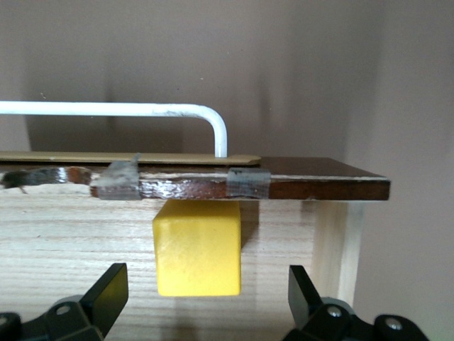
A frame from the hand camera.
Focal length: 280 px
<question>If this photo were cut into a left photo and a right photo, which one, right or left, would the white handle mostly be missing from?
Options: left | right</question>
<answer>right</answer>
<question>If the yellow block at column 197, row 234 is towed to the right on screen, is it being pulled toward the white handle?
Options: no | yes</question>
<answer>no</answer>
